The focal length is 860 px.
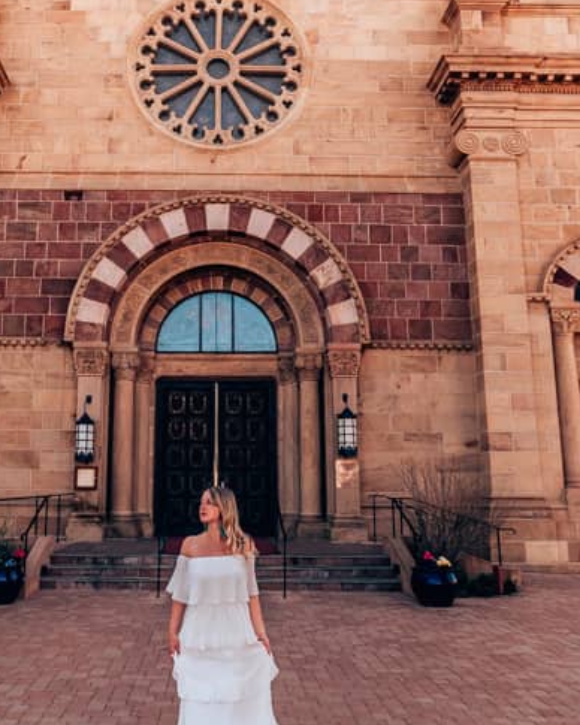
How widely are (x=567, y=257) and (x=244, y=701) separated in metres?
13.1

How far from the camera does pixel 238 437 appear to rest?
1792 centimetres

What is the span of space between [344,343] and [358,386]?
87 cm

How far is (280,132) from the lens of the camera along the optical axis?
1755cm

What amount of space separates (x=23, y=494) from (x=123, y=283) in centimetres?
440

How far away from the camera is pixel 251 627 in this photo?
238 inches

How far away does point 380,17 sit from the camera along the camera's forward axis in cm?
1806

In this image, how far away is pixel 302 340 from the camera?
56.9ft

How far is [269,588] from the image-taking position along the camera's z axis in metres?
14.3

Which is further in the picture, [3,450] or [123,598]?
[3,450]

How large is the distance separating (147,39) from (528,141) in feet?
27.2

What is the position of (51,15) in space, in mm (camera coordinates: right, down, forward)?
(-5177, -7518, 17430)

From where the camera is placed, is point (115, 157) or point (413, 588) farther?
point (115, 157)

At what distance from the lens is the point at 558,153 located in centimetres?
1734

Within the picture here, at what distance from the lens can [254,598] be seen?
6.14 metres

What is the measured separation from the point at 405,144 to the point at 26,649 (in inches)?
475

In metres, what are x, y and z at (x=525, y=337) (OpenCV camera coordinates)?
(4.38, -0.54, 16.55)

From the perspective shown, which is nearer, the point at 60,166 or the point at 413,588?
the point at 413,588

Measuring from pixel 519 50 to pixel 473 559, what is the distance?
10149 mm

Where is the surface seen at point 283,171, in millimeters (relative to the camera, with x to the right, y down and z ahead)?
(-136, -3974, 17424)

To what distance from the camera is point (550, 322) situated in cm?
1701
